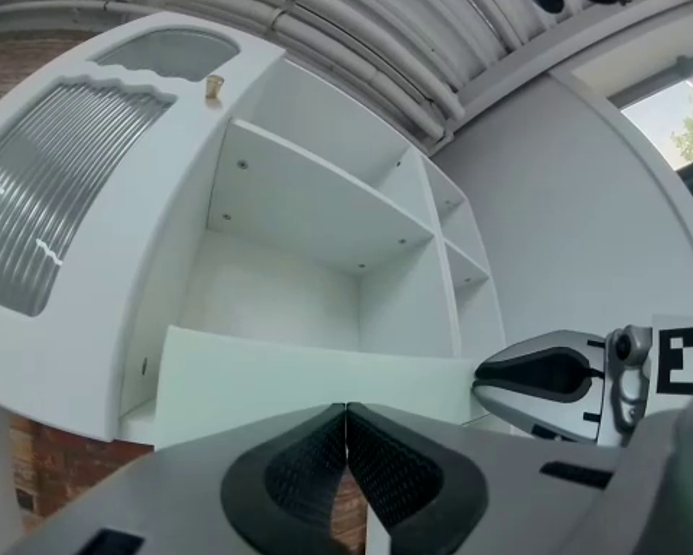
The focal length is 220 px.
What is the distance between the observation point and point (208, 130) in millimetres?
174

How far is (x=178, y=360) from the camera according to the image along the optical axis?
92 millimetres

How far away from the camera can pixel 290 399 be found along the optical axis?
9.9 centimetres

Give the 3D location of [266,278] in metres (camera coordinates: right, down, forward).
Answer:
(-0.163, 0.000, 0.430)

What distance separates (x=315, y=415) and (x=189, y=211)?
0.781 ft

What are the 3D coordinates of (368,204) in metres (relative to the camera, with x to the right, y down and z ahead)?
(0.036, -0.119, 0.349)

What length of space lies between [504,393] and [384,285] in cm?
36.9

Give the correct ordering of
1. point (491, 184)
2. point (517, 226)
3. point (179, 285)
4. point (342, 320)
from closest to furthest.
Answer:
point (179, 285), point (342, 320), point (517, 226), point (491, 184)

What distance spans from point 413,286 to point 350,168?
0.41m

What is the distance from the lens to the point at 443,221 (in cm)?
75.0

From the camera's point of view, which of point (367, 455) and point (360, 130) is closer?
point (367, 455)

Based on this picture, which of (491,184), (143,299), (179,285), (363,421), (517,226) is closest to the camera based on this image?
(363,421)

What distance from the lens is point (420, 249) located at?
1.414ft

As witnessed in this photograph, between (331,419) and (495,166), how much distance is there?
137.0cm

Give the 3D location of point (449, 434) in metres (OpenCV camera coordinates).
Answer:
(0.038, 0.056, 0.063)

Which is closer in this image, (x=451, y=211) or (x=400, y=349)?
(x=400, y=349)

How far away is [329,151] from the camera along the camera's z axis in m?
0.57

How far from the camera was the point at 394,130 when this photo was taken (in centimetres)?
51.8

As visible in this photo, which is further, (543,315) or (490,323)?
(543,315)

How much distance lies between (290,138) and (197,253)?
0.38 m

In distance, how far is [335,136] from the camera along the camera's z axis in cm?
53.1

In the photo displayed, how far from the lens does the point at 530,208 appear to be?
0.79 meters

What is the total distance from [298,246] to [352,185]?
193 mm
